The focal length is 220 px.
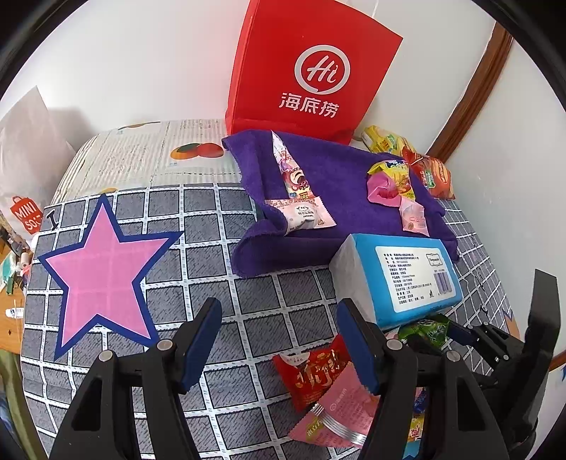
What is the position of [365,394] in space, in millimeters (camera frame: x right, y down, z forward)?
(62, 107, 121)

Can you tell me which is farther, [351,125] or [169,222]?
[351,125]

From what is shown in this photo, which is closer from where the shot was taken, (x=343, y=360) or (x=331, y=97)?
(x=343, y=360)

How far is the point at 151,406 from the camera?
42 mm

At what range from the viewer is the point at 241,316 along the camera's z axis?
181 millimetres

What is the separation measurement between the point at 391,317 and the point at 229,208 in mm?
200

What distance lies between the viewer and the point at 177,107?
31.7 cm

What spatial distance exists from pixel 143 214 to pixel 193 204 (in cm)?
6.0

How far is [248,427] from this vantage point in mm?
127

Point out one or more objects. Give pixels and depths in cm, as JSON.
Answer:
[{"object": "checked worktop", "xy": [226, 255], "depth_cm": 20.9}]

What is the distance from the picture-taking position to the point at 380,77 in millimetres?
244

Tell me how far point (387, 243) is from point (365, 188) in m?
0.17

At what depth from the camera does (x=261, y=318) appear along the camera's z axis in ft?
0.60

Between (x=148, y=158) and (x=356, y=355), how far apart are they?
341 mm

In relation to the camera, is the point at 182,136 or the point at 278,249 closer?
the point at 278,249

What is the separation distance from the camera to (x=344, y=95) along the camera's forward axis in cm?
27.1

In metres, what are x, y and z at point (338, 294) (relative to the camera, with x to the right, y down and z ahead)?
(0.060, 0.048, 0.210)

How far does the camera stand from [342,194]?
30.7cm
